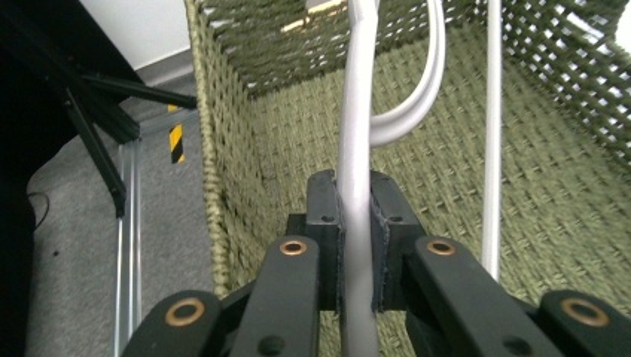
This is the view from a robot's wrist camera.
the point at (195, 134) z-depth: 120 centimetres
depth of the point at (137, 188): 113 centimetres
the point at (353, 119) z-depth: 10 centimetres
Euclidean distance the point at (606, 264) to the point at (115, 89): 132 centimetres
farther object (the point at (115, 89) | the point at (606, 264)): The point at (115, 89)
